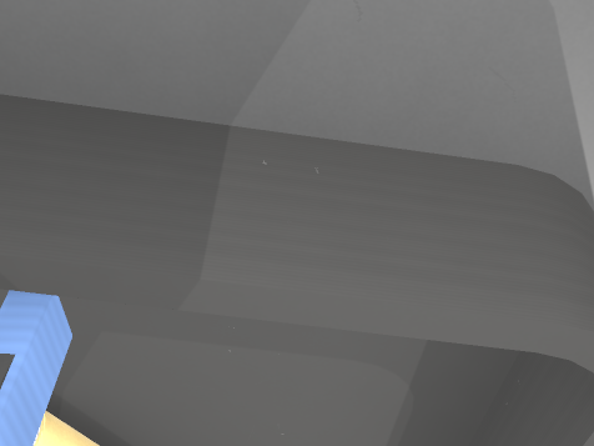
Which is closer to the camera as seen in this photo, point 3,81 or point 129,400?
point 3,81

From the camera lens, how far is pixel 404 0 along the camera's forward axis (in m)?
0.10

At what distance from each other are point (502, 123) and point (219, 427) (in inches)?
4.17

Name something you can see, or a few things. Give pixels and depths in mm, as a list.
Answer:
- tray (297, 264): 96 mm

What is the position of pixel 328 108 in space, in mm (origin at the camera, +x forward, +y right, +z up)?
(113, 5, 18)

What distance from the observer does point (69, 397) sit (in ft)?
0.56

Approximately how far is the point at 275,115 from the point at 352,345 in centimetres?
5.8

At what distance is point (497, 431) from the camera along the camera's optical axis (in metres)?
0.15

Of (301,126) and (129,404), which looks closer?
(301,126)

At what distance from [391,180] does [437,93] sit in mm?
15

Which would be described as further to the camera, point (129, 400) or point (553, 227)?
point (129, 400)

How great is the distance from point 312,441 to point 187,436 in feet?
0.10

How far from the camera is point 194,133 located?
11.4cm

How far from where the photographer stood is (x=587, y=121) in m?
0.11

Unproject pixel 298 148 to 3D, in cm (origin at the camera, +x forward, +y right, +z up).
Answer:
(11.4, 0.0, 1.2)

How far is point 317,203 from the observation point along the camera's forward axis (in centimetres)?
10.5

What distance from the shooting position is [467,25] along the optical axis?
3.98 inches

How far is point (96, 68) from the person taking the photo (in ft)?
0.36
